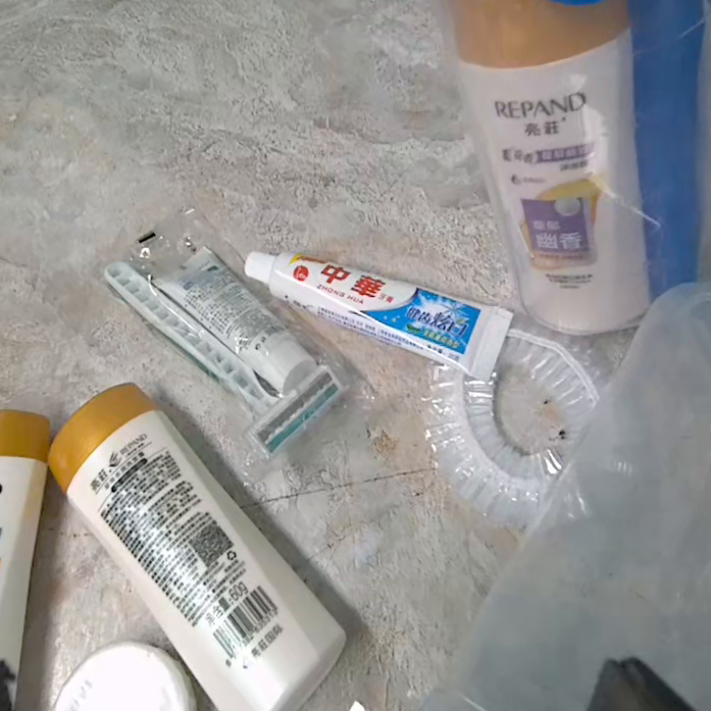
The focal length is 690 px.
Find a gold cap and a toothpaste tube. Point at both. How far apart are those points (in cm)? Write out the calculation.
Gold cap: at (122, 401), depth ~ 26.1 cm
Toothpaste tube: at (395, 311), depth ~ 26.0 cm
Offset across the image ~ 10.8 cm
Depth offset = 26.1 - 26.0 = 0.1 cm
Distance = sqrt(offset across the image**2 + depth offset**2) = sqrt(10.8**2 + 0.1**2) = 10.8 cm
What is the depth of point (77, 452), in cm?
25.3
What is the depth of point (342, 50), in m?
0.361
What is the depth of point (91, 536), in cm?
25.6
